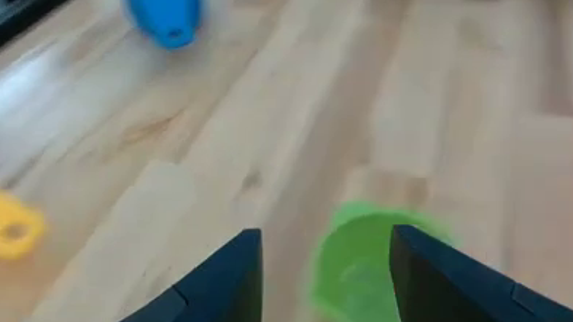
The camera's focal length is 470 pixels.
Quick one: depth of the point at (225, 110)? Say it as you would aloud.
Three hundred fifty-two millimetres
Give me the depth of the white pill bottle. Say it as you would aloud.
White pill bottle not visible
Give the pixel coordinates of a green cup.
(362, 280)
